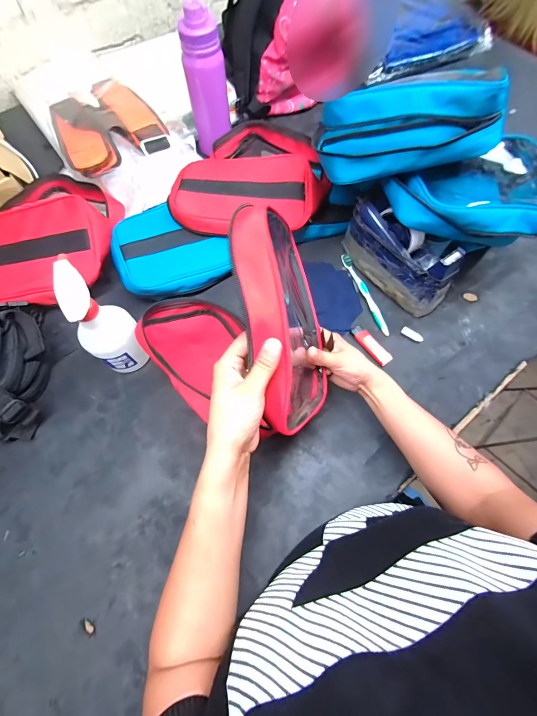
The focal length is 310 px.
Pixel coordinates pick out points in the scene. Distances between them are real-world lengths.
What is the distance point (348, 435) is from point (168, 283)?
389mm

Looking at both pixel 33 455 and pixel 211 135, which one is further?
pixel 211 135

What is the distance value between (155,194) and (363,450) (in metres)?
0.585

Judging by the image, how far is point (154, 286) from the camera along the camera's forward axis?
20.54 inches

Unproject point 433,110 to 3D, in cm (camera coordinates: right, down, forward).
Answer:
(22.6, -33.7, 41.9)

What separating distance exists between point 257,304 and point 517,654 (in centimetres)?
27.0

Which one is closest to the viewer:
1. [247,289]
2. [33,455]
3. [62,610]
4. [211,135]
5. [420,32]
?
[247,289]

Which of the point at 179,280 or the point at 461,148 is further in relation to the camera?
the point at 179,280

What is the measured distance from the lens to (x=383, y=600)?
0.706 ft

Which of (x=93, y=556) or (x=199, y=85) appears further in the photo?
(x=199, y=85)

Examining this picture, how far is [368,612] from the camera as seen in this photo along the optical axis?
211 mm

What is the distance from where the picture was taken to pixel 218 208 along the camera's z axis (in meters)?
0.536

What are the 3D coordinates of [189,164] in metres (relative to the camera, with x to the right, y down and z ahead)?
(-0.153, -0.377, 0.596)

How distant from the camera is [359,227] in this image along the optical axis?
20.73 inches

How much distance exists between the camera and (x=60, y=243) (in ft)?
1.784

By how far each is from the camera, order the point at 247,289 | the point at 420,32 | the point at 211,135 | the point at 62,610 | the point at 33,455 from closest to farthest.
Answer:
the point at 247,289 < the point at 62,610 < the point at 33,455 < the point at 211,135 < the point at 420,32

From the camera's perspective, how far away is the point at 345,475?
1.465 feet

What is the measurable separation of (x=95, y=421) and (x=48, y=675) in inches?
11.96

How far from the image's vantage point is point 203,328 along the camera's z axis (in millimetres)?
505

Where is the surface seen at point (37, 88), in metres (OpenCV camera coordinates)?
(-0.557, -0.648, 0.740)

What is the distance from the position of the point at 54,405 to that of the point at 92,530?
0.667ft

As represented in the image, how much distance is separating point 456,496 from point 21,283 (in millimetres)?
739

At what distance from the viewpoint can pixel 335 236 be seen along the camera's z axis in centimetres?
60.3
